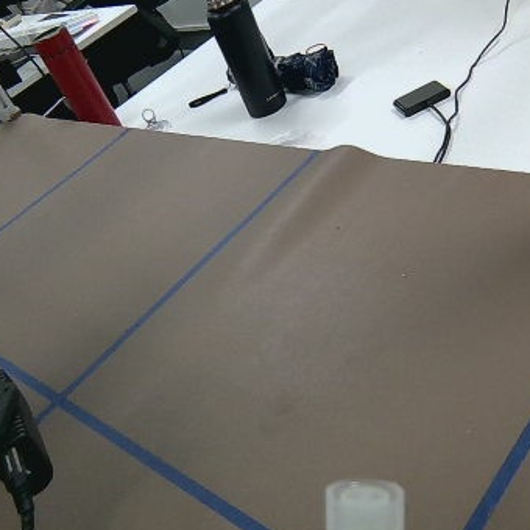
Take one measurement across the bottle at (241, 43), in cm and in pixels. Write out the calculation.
Actual size ~ 6.7 cm
Edge pixels: (223, 52), (261, 35)
Apparent size = sqrt((261 - 223)**2 + (52 - 35)**2) = 42 px
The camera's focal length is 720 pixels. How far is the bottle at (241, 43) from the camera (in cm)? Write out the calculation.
Distance from the camera = focal length * actual size / apparent size = 720 * 6.7 / 42 = 114.9 cm
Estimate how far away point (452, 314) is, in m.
0.561
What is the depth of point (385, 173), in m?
0.746
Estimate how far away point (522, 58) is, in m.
1.045
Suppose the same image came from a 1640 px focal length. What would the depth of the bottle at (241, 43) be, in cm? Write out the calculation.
Distance from the camera = focal length * actual size / apparent size = 1640 * 6.7 / 42 = 261.6 cm
